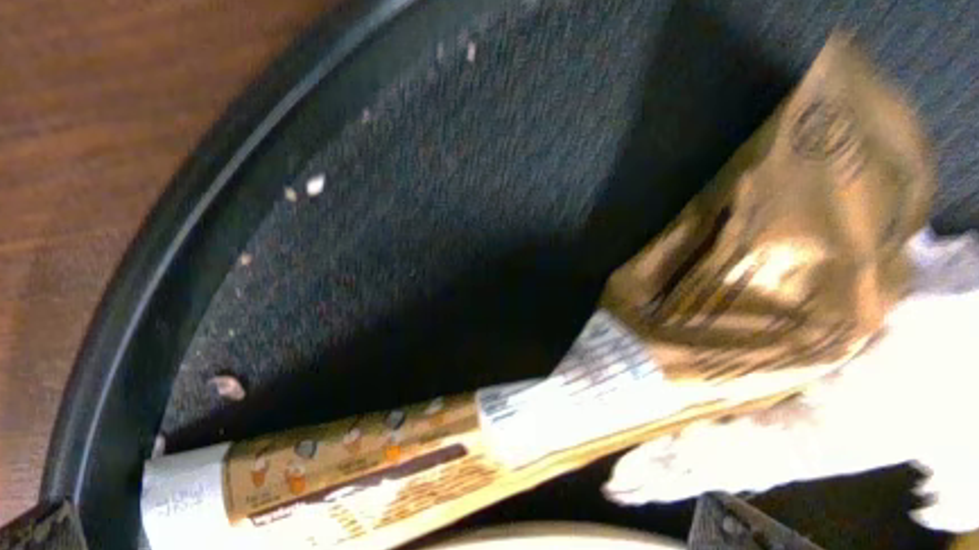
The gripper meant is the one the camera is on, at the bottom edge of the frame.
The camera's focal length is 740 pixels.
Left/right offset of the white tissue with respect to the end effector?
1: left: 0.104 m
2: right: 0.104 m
2
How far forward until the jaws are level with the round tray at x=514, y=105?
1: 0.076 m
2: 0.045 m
1
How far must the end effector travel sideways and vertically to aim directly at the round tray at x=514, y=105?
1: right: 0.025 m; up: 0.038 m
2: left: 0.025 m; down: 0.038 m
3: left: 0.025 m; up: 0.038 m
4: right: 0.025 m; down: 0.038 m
1
